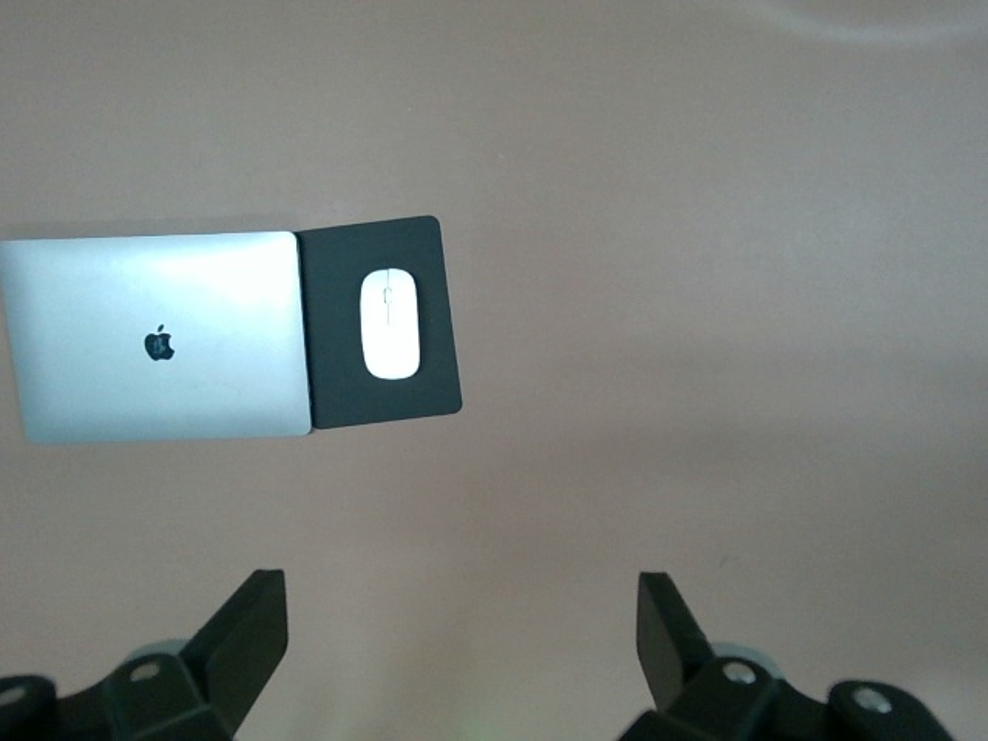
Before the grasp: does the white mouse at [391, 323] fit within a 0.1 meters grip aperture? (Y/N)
Y

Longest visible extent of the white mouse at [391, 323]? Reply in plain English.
It's 0.113 meters long.

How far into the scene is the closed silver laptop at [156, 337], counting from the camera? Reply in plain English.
Roughly 0.612 meters.

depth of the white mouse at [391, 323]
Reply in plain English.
It's 0.618 meters away.

